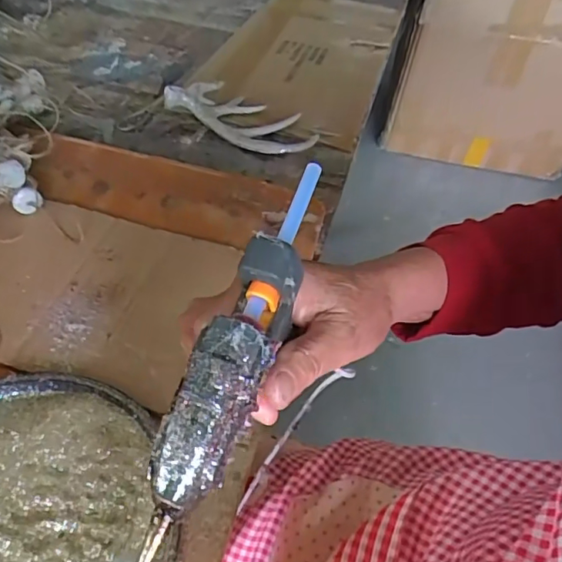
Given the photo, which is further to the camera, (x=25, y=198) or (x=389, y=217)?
(x=389, y=217)

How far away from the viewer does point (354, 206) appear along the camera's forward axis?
65.10 inches

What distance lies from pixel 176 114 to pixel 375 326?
60.9cm

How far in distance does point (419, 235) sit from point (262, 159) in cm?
114.5

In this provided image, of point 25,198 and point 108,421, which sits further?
point 25,198

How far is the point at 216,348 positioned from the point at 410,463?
358 mm

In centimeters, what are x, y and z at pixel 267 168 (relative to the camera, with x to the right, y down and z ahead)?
(-2.0, -15.6, 70.8)

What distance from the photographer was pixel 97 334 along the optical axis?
45.6 centimetres

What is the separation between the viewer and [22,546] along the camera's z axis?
1.099ft

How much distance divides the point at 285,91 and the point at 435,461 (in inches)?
26.66

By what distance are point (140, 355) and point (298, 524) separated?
0.686 ft

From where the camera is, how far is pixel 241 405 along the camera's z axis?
0.19 meters

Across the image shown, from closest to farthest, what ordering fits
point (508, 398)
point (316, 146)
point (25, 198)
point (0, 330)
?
point (0, 330), point (25, 198), point (316, 146), point (508, 398)

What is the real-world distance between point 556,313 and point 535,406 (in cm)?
88.2

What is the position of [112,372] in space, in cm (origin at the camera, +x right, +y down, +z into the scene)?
(-14.7, 7.9, 43.4)

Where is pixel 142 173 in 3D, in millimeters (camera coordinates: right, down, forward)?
(-177, -137, 637)

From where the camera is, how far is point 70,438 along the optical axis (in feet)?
1.28

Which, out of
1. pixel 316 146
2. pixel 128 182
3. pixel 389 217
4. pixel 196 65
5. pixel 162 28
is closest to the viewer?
pixel 128 182

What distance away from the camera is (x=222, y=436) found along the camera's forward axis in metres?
0.19

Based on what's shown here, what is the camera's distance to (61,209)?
0.56 metres

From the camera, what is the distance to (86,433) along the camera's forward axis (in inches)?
15.50

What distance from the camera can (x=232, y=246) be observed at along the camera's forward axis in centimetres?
56.6

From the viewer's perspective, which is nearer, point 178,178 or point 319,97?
point 178,178
